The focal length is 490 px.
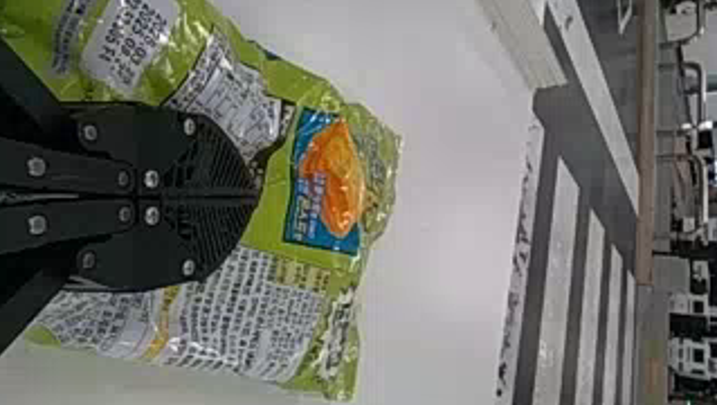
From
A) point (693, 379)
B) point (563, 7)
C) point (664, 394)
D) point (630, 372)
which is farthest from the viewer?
point (693, 379)

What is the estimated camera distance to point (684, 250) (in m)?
6.03

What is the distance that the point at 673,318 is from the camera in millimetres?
7623

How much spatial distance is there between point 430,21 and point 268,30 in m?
0.19

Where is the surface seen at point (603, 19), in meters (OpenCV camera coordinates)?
(2.377, -1.782, 4.495)

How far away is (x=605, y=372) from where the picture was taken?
4168mm

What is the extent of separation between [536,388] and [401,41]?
2.85 metres

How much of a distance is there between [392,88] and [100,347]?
25.7cm

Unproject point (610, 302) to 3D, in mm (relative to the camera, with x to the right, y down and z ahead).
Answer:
(2337, 931, 4347)

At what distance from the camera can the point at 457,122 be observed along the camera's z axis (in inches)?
17.89

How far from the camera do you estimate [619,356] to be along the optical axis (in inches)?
183.74

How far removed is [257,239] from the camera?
0.783 feet

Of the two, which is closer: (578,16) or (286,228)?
(286,228)

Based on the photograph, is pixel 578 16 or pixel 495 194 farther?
pixel 578 16

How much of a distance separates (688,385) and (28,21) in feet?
33.43

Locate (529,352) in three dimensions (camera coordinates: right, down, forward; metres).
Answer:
(0.965, 0.844, 2.689)

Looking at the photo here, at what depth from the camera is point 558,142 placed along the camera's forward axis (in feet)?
10.45

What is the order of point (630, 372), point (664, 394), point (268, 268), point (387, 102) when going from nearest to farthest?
point (268, 268) < point (387, 102) < point (630, 372) < point (664, 394)

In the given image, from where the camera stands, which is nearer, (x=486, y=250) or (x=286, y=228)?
(x=286, y=228)

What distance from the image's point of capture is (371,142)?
292 mm

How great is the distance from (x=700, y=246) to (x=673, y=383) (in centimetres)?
258.5

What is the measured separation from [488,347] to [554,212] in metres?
2.84

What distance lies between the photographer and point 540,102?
291.7 centimetres
